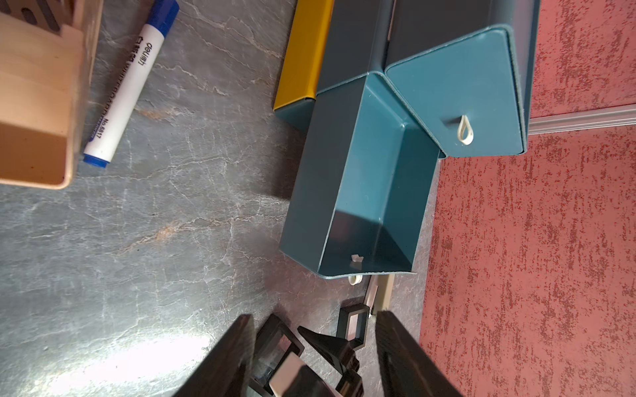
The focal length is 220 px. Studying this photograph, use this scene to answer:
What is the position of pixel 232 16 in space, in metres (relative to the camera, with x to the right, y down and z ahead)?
(-0.090, -0.182, 0.240)

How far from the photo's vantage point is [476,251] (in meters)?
0.677

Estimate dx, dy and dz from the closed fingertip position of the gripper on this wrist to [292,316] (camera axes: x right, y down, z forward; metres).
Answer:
(-0.033, 0.112, 0.227)

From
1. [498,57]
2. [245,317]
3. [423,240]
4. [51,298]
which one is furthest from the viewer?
[423,240]

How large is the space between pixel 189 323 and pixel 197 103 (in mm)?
207

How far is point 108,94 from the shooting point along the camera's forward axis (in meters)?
0.175

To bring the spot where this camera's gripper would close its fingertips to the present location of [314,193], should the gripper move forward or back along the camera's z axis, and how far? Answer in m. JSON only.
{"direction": "forward", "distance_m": 0.100}

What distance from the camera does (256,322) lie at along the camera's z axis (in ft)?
0.922

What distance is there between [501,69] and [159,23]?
259 millimetres

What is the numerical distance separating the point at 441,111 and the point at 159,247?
0.922 ft

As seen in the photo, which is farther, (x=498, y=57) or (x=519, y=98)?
(x=519, y=98)

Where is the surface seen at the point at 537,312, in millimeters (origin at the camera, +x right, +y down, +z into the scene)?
(567, 276, 568)

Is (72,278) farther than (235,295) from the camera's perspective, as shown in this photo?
No

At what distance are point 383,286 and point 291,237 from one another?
31.4 centimetres

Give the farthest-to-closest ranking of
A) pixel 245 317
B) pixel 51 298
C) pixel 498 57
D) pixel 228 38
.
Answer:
pixel 228 38
pixel 51 298
pixel 498 57
pixel 245 317

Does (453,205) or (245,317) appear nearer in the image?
(245,317)

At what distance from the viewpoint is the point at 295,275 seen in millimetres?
322

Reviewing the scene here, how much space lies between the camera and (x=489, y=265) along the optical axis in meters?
0.649

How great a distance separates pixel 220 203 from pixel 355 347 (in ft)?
1.169

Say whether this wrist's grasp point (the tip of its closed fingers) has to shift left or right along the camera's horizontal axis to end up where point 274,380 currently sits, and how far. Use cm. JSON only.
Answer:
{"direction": "left", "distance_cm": 3.5}

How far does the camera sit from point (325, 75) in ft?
0.703

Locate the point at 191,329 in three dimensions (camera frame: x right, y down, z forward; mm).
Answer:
(-127, 127, 228)

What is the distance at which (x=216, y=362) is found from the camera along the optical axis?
67 mm

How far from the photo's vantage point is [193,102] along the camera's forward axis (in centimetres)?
21.8

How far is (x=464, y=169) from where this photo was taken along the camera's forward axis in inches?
28.84

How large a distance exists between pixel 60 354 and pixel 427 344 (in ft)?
2.814

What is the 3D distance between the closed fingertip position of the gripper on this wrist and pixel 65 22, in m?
0.166
